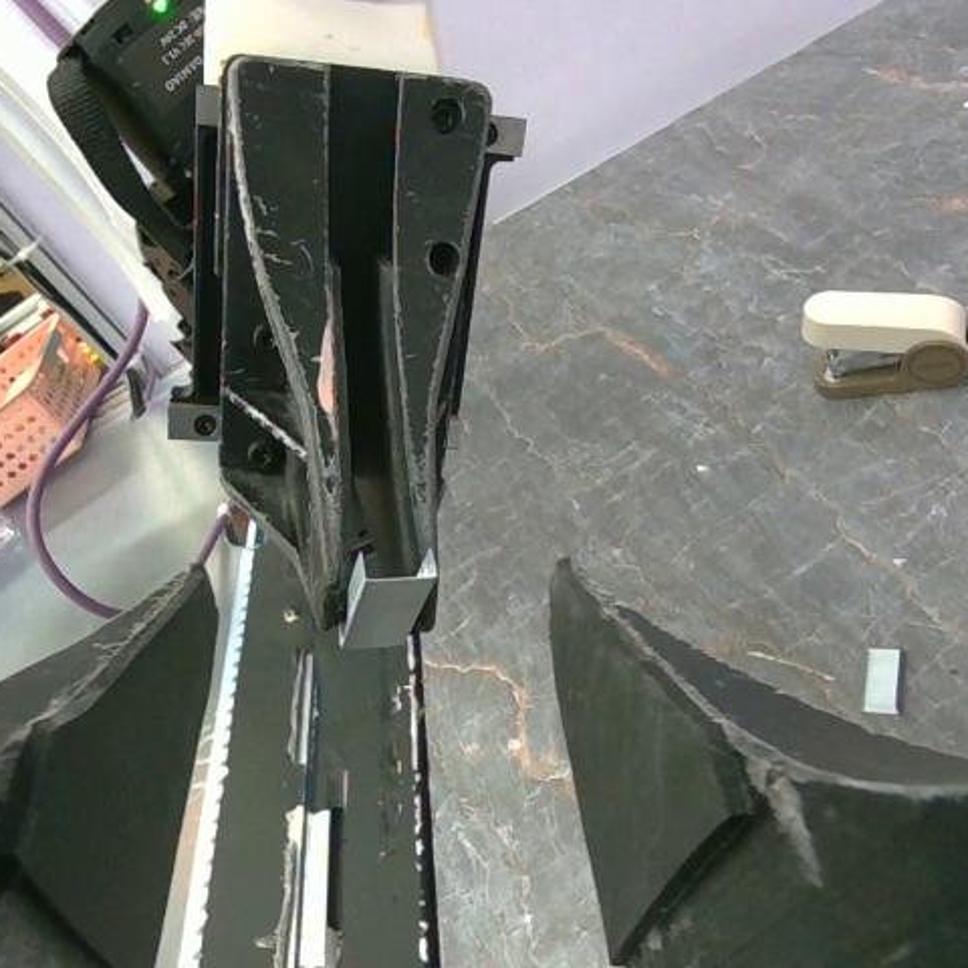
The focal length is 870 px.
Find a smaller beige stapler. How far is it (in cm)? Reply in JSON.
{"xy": [888, 333], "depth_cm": 37.0}
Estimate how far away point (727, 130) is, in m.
0.622
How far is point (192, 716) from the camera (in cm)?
12.8
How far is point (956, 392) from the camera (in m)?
0.371
